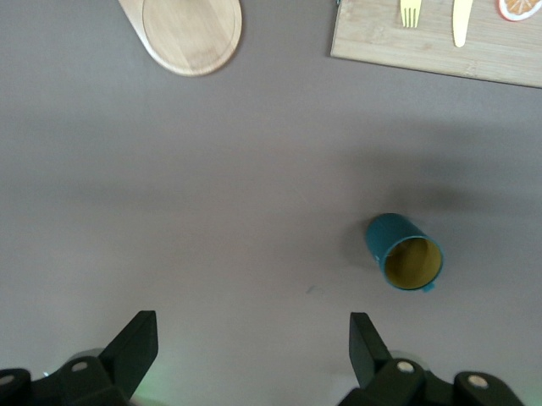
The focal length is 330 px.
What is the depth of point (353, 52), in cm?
42.8
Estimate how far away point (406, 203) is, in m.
0.509
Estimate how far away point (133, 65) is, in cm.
45.0
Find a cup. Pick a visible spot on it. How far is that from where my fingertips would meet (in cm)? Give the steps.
Where the fingertips would meet: at (253, 330), depth ≈ 16.4 cm
Cup: at (395, 260), depth ≈ 50.8 cm
Ahead = object depth - fingertip depth = 50.8 - 16.4 = 34.4 cm
Right of the fingertips ≈ 20.0 cm
Down from the fingertips ≈ 2.1 cm
Distance = √(ahead² + right² + down²) = √(34.4² + 20.0² + 2.1²) = 39.8 cm
